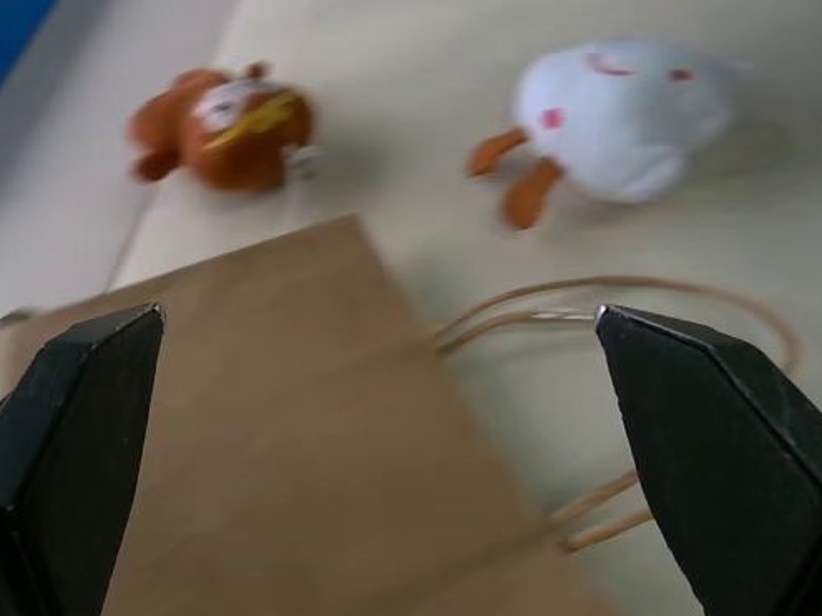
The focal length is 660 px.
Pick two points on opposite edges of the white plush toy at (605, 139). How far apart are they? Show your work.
Physical size ~ 6.1 cm
Endpoints: (584, 46), (619, 201)
Size in pixels = sqrt((619 - 584)**2 + (201 - 46)**2) = 159 px
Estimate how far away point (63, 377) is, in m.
0.07
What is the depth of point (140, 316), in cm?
9.7
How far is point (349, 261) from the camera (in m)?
0.24
